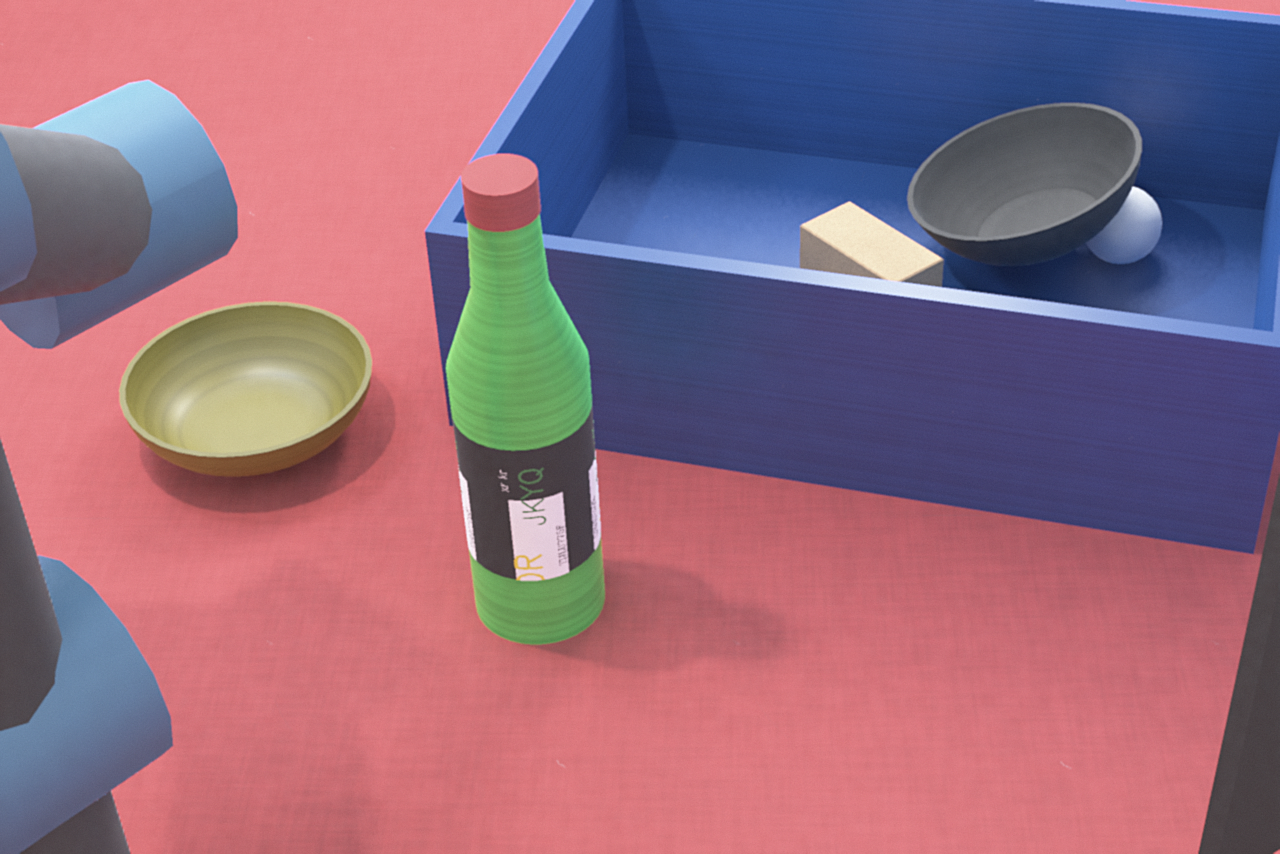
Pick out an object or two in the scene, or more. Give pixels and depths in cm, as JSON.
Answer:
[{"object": "bottle", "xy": [523, 421], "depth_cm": 83.2}]

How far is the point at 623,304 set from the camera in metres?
0.955

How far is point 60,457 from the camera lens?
1.031m

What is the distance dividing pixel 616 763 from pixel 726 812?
0.176 feet

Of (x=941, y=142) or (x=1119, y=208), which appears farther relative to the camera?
(x=941, y=142)

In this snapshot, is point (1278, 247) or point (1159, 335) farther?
point (1278, 247)

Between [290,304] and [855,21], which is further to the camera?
[855,21]

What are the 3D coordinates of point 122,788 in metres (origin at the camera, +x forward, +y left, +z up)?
(0.859, 0.220, -0.153)

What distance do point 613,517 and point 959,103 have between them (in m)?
0.357

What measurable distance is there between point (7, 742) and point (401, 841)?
25.5 cm

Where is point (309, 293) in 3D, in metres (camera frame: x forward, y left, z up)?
(1.133, 0.185, 0.075)

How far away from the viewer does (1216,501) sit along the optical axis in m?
0.929

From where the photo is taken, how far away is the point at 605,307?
96.0 cm

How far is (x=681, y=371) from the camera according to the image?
971mm

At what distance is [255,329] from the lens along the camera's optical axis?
1070 mm

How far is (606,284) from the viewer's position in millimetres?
951

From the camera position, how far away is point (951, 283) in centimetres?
111.2

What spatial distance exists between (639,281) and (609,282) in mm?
15
